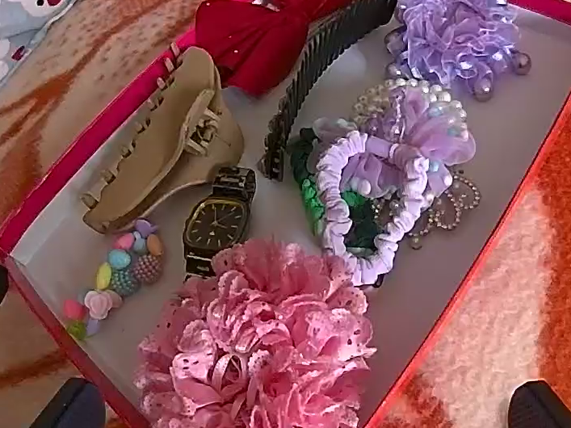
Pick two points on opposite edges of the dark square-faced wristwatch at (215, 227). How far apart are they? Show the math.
True size ≈ 5.7 cm
Edges: (186, 274), (252, 170)
Size in the image = sqrt((252 - 186)^2 + (274 - 170)^2) = 123 px
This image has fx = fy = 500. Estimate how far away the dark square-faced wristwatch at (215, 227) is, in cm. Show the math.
Depth = focal length * true size / size in the image = 500 * 5.7 / 123 = 23.2 cm
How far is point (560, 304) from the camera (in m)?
0.184
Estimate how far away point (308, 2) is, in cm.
27.7
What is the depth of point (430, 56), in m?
0.229
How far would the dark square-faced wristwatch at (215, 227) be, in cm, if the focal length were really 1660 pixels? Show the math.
Depth = focal length * true size / size in the image = 1660 * 5.7 / 123 = 76.9 cm
